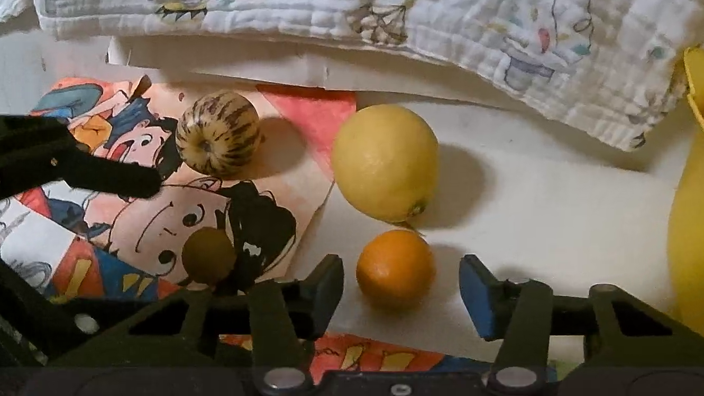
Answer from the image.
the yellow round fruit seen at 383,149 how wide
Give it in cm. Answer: 5.3 cm, roughly.
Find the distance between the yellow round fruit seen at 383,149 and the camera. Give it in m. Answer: Somewhere near 0.181 m.
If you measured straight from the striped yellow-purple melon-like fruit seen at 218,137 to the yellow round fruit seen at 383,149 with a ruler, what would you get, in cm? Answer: Roughly 9.7 cm in a straight line.
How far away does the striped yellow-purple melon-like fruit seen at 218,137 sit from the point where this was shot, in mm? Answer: I'd say 204 mm.
